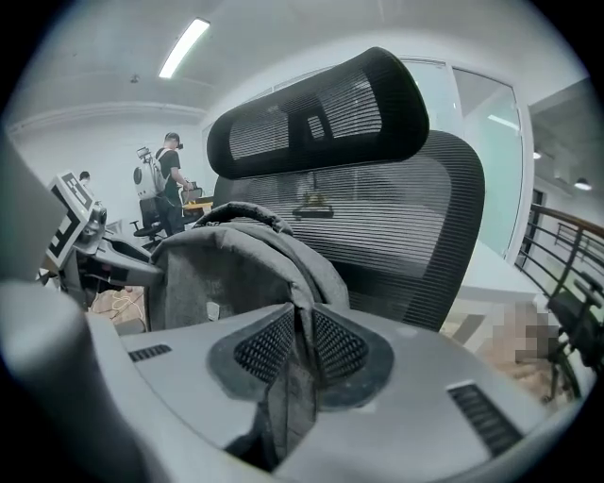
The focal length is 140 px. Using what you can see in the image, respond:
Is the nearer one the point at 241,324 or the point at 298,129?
the point at 241,324

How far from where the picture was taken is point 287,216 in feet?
0.774

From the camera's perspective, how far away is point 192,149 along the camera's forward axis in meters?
2.394

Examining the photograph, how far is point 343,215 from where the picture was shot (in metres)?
0.193

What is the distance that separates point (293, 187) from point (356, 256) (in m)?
0.142

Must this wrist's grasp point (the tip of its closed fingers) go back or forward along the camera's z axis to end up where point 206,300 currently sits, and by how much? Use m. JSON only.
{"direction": "forward", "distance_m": 0.032}

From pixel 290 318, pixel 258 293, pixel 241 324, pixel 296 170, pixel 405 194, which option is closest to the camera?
pixel 241 324

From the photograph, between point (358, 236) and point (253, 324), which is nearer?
point (253, 324)

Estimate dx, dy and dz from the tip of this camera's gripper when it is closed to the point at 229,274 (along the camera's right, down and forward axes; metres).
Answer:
(-0.068, -0.016, 0.023)

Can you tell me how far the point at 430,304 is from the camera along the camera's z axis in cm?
13.0

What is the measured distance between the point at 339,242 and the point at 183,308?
229mm

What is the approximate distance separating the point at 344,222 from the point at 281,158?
0.139 m

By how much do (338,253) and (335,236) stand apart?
0.025 m

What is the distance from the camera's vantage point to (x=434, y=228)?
14.1 cm

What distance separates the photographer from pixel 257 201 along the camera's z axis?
263mm

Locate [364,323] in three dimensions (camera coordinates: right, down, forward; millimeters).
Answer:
(35, 51, 74)

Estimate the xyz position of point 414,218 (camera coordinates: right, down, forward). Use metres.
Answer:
(0.138, -0.025, 0.152)

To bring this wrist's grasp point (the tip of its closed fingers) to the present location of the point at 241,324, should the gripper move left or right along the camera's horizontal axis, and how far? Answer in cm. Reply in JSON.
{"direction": "left", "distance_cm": 3.1}

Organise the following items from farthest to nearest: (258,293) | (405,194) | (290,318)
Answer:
(405,194), (258,293), (290,318)

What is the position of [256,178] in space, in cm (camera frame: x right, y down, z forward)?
(-9.2, -11.2, 24.8)

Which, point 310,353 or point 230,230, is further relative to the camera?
point 230,230

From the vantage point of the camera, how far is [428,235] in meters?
0.145

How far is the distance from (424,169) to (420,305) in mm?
171

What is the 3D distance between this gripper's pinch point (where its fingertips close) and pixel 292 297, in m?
0.007

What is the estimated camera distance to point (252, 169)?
0.774 feet

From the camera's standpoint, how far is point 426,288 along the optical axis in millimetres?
140

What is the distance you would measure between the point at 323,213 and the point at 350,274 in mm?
97
